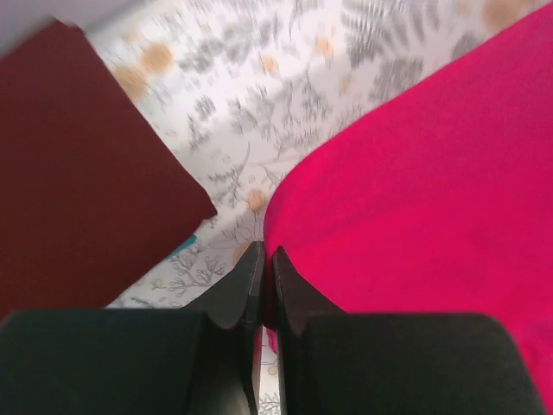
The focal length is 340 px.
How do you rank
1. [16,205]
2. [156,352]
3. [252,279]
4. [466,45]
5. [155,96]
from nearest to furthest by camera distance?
[156,352]
[252,279]
[16,205]
[155,96]
[466,45]

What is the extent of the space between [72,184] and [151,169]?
2.52 inches

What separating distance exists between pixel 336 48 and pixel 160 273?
0.897 feet

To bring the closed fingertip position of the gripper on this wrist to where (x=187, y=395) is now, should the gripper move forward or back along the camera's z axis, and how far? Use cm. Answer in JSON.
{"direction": "back", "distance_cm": 10.9}

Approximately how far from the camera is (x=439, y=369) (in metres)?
0.030

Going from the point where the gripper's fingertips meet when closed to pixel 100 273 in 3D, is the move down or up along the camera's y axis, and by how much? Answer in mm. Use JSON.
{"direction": "down", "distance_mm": 32}

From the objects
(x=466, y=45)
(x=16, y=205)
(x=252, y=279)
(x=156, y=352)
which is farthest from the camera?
(x=466, y=45)

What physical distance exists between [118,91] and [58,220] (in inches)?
4.60

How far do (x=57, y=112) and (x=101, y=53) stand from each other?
82 millimetres

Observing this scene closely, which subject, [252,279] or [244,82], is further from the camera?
[244,82]

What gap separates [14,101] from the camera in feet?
0.880

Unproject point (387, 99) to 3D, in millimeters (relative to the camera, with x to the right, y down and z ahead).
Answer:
(116, -109, 332)

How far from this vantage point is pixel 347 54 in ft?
1.090

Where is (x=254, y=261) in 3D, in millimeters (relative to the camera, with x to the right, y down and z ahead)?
(-5, 18, 117)

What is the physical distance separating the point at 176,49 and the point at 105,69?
7.0 centimetres

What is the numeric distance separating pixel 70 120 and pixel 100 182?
0.187 ft

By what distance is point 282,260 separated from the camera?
0.120 m

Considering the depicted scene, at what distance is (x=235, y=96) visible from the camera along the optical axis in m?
0.321

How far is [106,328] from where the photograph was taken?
33mm

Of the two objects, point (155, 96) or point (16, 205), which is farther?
point (155, 96)

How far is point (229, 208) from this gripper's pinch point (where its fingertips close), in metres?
0.172

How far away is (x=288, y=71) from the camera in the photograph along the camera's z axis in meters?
0.327

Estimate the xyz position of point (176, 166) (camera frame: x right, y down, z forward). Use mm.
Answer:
(-75, -36, 274)

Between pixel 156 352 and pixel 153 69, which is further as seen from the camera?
pixel 153 69

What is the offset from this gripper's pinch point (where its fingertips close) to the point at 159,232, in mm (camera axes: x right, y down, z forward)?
(-86, -1, 120)

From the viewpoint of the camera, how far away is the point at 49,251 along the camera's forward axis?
26.5 cm

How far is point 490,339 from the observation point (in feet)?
0.104
